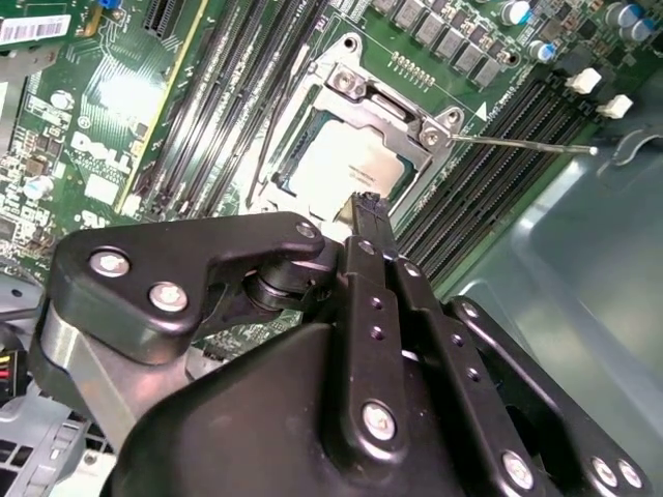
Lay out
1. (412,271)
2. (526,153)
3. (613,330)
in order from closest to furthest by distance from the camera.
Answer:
(412,271) → (613,330) → (526,153)

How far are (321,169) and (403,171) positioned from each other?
0.038 meters

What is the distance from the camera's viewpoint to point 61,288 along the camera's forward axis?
67 mm

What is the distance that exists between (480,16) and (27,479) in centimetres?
30.5

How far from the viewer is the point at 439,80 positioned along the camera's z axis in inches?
6.89

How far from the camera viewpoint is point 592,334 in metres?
0.153

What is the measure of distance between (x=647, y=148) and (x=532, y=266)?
0.067 m

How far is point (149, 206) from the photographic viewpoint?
0.187 metres

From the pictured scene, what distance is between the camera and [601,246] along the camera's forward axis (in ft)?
0.551

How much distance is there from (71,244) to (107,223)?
151 mm

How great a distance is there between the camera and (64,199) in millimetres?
196

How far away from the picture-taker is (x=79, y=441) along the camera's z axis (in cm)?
23.3

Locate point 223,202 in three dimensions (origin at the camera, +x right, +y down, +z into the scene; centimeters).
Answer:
(-5.2, -2.1, 19.9)

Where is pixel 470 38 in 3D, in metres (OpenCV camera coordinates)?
(0.057, -0.085, 0.166)

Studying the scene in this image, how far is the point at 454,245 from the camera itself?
0.217 m

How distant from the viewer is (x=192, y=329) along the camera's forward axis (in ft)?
0.228

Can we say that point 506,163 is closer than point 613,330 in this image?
No

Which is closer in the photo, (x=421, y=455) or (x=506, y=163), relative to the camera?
(x=421, y=455)

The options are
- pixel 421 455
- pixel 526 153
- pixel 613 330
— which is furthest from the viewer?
pixel 526 153

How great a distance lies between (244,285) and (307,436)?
0.179ft

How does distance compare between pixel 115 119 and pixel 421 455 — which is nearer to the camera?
pixel 421 455

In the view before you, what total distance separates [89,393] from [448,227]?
179 mm

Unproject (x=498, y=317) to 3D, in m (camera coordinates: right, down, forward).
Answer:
(0.081, 0.034, 0.197)
